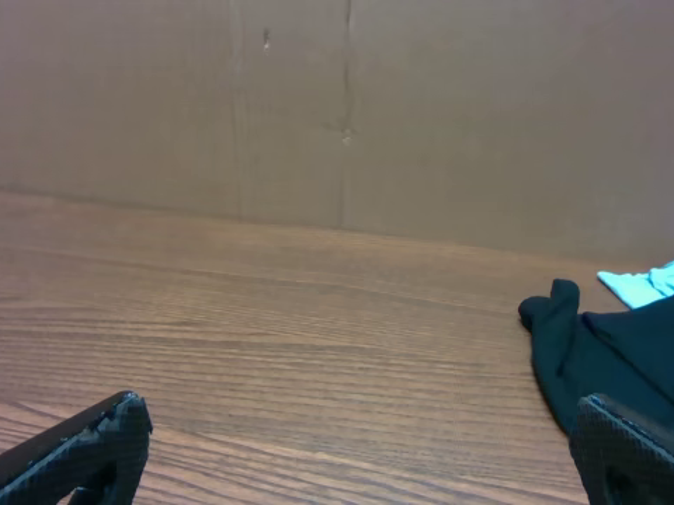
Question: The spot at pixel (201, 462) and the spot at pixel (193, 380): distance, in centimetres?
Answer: 7.9

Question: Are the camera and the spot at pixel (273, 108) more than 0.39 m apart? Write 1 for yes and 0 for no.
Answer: 1

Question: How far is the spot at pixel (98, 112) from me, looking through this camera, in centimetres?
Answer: 64.4

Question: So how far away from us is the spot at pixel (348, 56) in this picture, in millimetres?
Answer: 546

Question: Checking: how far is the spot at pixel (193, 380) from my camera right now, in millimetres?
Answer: 365

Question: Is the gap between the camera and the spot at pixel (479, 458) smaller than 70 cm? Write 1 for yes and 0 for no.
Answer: 1

